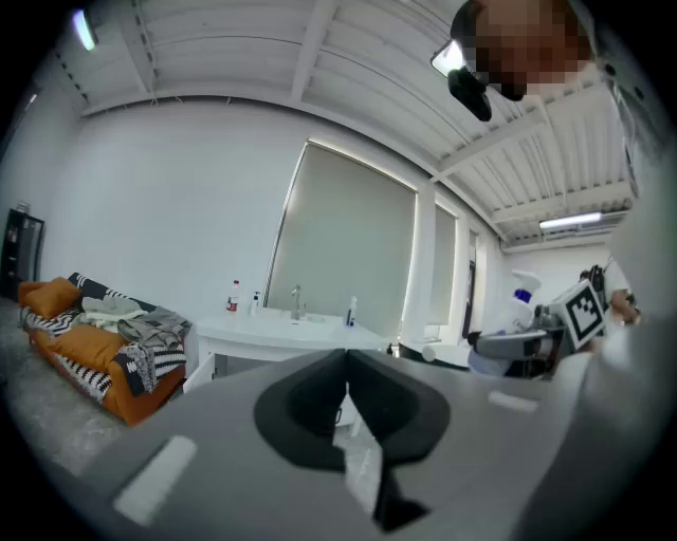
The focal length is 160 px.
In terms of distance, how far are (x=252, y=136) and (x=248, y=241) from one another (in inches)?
39.41

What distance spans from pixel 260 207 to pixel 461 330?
3.01 meters

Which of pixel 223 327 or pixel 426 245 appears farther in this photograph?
pixel 426 245

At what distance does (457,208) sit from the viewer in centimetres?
219.6

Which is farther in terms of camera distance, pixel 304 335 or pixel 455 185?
pixel 455 185

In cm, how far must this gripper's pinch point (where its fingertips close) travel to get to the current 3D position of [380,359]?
2.9

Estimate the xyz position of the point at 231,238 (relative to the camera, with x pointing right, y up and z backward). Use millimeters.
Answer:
(-801, 235, -1019)

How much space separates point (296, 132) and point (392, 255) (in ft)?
5.44

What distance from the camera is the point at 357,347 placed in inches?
31.93

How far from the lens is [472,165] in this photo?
64.34 inches

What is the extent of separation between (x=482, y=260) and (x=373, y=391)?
378.9 centimetres

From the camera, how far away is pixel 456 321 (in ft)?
6.90

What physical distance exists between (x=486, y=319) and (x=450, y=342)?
3.790ft

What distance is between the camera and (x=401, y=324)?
181.5 centimetres

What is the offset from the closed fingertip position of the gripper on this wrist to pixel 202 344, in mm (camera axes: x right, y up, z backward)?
(-631, -283, -435)

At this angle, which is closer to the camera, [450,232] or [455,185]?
[455,185]

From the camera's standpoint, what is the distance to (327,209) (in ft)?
4.92

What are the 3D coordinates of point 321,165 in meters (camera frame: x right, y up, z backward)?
(-0.211, 1.108, -1.494)

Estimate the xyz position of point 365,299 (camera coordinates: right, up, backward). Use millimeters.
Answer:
(252, -303, -1624)

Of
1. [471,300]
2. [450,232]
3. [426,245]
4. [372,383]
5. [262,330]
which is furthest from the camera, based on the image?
[471,300]

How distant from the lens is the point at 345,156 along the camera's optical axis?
5.238 ft

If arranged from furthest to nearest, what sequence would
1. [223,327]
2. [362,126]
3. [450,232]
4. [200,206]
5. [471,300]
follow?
1. [471,300]
2. [450,232]
3. [362,126]
4. [200,206]
5. [223,327]

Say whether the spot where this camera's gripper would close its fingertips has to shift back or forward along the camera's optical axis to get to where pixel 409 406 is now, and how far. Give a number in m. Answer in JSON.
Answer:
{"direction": "back", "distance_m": 0.058}

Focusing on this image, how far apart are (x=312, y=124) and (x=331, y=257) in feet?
4.73

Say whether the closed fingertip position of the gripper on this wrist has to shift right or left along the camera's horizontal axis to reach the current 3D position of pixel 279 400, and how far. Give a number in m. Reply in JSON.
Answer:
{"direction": "left", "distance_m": 0.031}

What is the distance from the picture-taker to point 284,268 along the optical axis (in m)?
1.33

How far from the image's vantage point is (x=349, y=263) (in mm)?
1565
